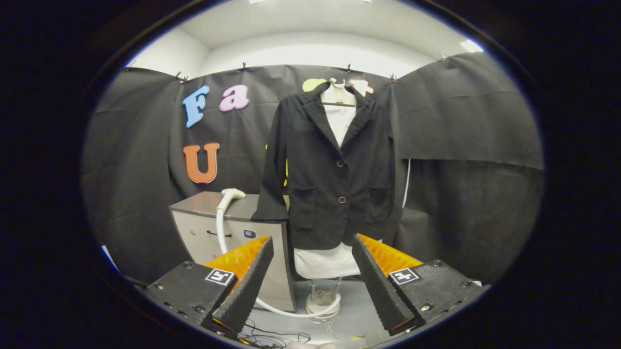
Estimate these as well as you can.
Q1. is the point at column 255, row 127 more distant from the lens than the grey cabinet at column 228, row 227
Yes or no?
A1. yes

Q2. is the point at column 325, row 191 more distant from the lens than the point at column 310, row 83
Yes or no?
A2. no

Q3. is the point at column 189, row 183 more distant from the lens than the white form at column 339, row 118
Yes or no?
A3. yes

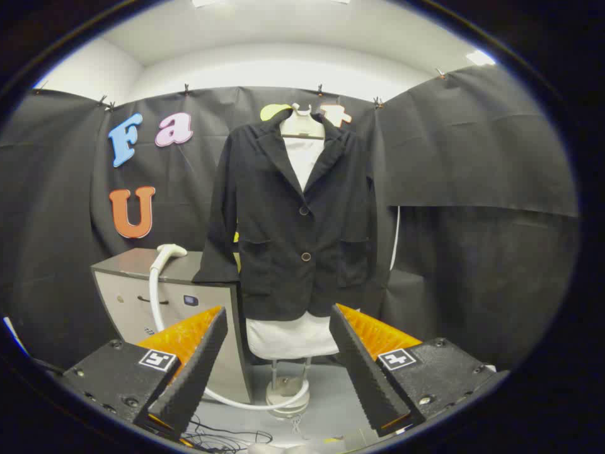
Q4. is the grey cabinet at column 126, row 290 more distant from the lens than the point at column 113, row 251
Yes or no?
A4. no

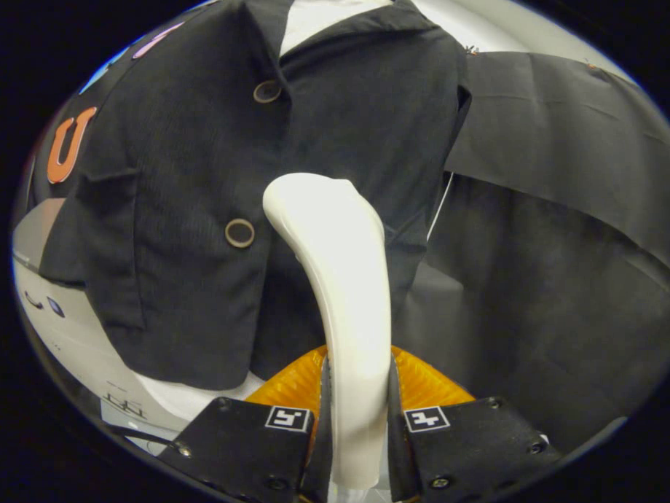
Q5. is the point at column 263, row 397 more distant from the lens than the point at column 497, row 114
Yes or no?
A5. no

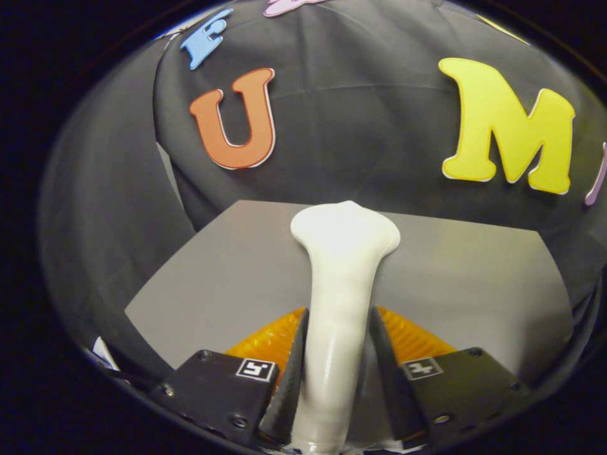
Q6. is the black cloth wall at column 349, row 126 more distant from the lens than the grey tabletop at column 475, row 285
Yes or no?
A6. yes

